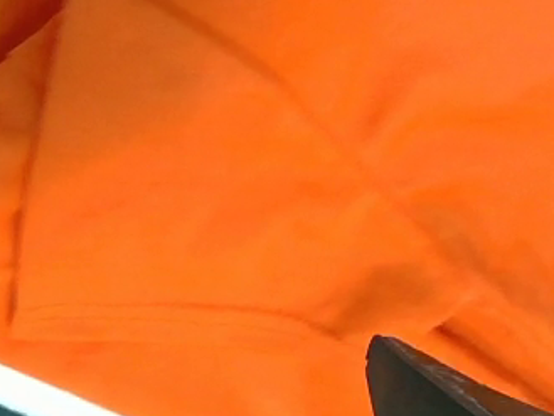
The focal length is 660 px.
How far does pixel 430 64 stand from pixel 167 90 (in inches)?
3.50

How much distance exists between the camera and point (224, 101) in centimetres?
20.3

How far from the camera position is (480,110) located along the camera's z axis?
0.799ft

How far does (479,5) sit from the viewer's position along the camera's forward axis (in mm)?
227

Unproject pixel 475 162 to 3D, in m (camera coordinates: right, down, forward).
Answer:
(0.069, -0.016, 0.252)

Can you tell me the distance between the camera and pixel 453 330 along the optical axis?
0.925 feet

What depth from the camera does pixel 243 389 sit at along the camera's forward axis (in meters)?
0.269

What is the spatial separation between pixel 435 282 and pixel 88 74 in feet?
0.491

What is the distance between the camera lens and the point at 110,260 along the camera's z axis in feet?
0.705

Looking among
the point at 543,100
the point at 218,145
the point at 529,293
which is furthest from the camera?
the point at 529,293

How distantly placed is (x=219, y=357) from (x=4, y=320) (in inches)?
3.39

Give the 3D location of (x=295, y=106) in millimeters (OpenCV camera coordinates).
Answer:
(5, -31, 216)

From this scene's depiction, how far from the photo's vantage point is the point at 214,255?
9.12 inches

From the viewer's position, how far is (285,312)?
0.256 m

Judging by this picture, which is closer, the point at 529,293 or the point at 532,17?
the point at 532,17

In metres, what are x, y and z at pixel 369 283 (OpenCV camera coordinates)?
(0.034, 0.029, 0.257)

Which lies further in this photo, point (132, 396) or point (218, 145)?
point (132, 396)

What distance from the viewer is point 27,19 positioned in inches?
7.08

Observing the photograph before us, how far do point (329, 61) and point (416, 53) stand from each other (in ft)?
0.100

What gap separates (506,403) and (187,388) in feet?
0.579

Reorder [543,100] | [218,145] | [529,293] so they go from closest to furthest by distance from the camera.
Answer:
[218,145]
[543,100]
[529,293]

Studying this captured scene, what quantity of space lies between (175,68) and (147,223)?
0.168 ft

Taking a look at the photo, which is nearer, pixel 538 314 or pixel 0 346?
pixel 0 346
